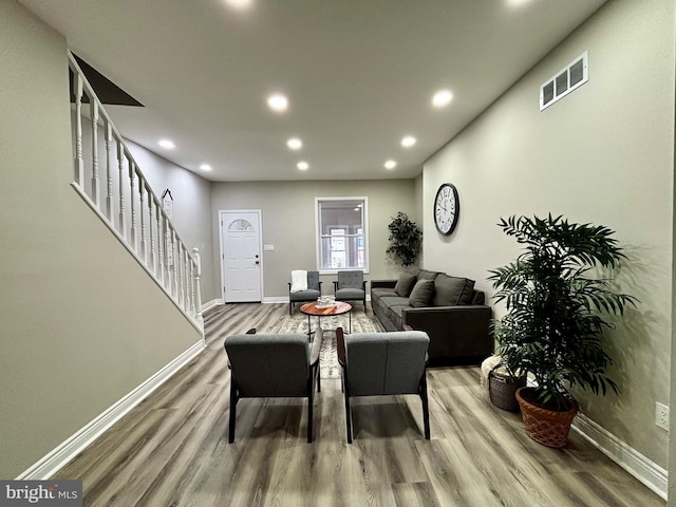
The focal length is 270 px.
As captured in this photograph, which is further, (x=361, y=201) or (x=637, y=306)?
(x=361, y=201)

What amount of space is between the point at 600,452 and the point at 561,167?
193cm

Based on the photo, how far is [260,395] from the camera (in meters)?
1.97

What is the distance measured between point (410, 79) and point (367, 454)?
292cm

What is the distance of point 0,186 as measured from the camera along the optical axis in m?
1.47

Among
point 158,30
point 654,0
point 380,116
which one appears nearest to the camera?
point 654,0

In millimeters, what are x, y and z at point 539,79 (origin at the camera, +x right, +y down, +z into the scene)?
(1658, -1432, 2262)

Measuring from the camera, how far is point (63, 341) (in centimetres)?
176

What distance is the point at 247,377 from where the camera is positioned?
6.22 feet

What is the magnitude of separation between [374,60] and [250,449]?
9.71ft

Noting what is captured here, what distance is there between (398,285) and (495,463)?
10.0ft

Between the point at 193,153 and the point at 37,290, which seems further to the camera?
the point at 193,153

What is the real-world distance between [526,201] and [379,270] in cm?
409

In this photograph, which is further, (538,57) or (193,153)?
(193,153)

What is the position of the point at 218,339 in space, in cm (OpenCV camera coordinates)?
(-174, 125, 399)

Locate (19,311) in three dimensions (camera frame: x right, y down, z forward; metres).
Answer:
(-1.77, 0.32, 1.52)

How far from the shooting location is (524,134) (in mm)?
2453

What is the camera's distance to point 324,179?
615 cm

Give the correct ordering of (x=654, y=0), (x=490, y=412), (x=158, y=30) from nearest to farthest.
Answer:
(x=654, y=0), (x=158, y=30), (x=490, y=412)

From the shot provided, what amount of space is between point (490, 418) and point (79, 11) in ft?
12.8

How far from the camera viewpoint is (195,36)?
188cm

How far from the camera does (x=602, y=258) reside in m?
1.57

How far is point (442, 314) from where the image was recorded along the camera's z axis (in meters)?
2.86
